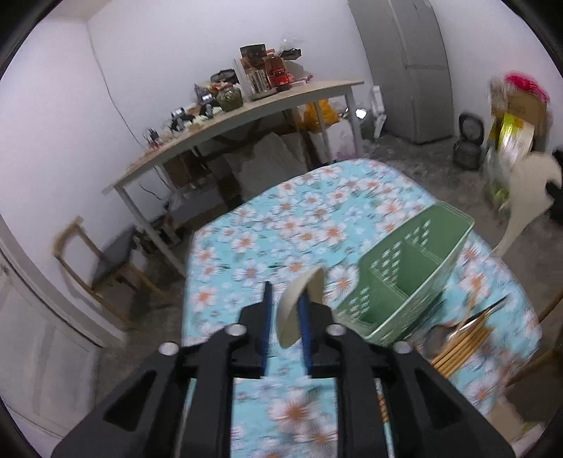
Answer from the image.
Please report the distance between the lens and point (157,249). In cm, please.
152 centimeters
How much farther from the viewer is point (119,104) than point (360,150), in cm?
53 centimeters
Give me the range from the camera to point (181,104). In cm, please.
158 centimeters
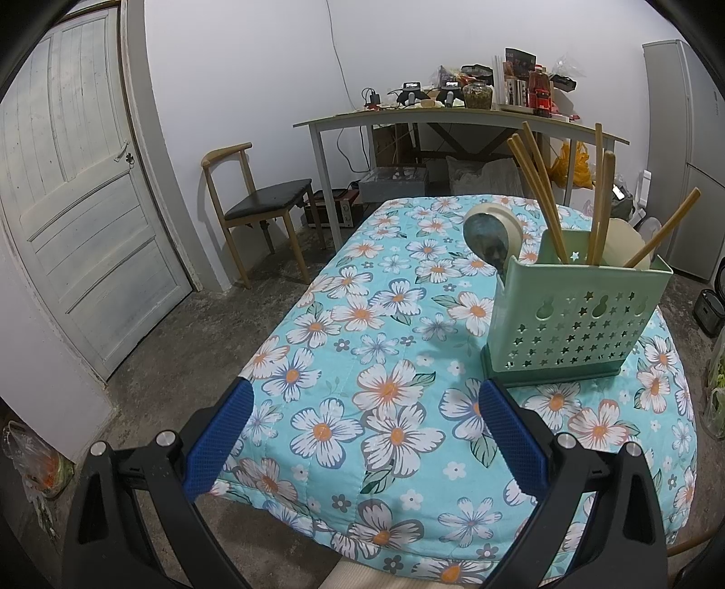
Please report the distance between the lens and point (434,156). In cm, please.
169 centimeters
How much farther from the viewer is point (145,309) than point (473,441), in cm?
95 centimeters
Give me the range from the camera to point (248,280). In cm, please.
133 centimeters
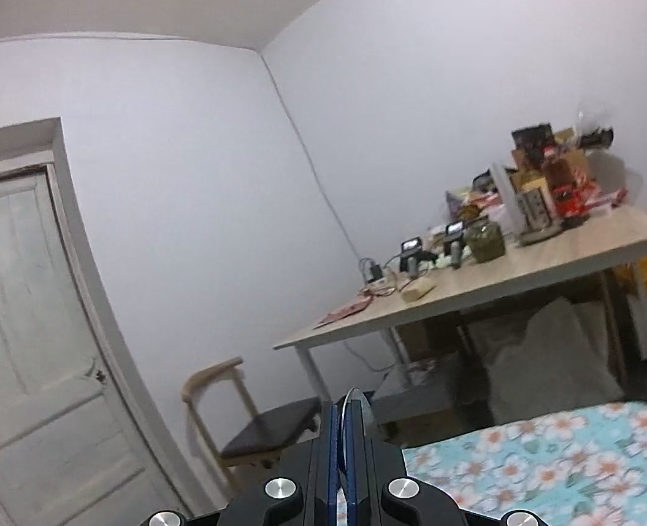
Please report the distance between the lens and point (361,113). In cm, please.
230 centimeters
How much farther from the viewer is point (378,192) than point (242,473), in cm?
94 centimeters
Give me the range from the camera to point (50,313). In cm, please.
133 centimeters
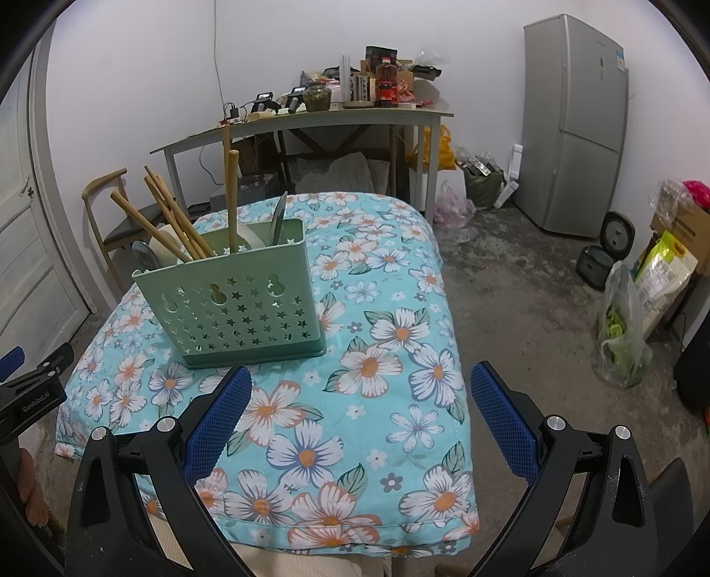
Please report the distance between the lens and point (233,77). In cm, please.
156 centimeters
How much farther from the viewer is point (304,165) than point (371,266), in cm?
94 centimeters
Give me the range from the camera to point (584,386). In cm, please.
71 centimeters
